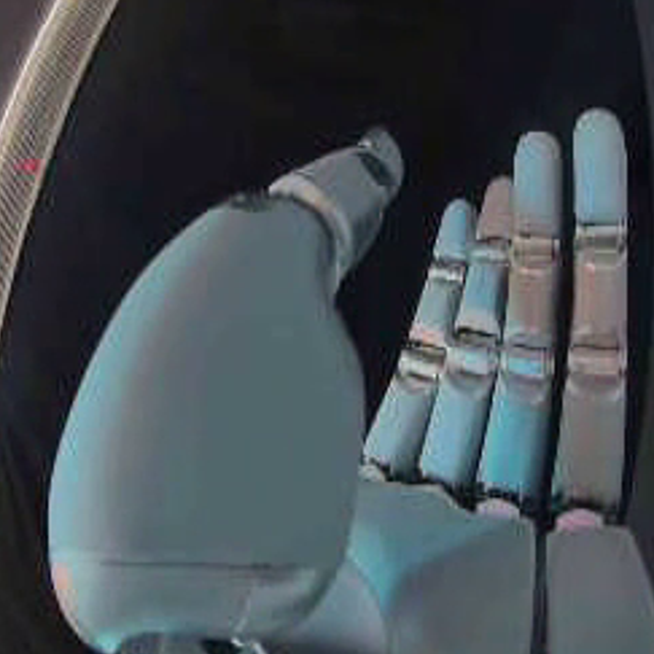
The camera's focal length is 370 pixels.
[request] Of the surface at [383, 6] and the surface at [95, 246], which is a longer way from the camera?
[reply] the surface at [95, 246]
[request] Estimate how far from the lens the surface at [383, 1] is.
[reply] 703mm
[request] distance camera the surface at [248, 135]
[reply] 776mm
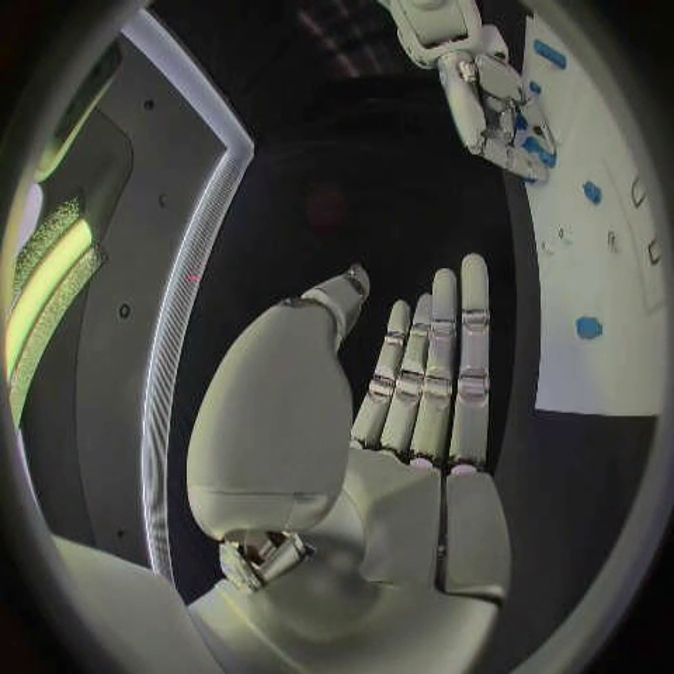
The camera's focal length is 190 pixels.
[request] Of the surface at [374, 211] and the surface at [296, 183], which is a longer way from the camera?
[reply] the surface at [296, 183]
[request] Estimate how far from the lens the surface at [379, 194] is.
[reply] 759mm
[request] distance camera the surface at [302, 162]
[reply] 1040mm
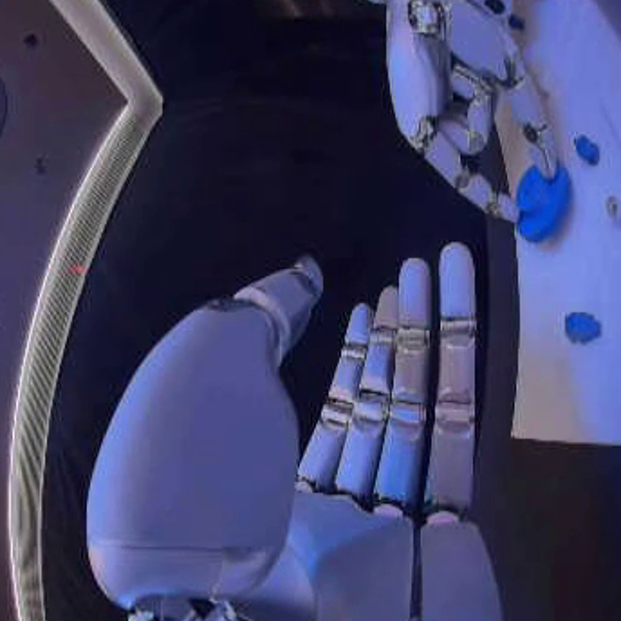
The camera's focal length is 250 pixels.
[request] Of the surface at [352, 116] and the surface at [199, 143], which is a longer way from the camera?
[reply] the surface at [199, 143]
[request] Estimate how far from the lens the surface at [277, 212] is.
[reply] 808mm
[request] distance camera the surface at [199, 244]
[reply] 843mm
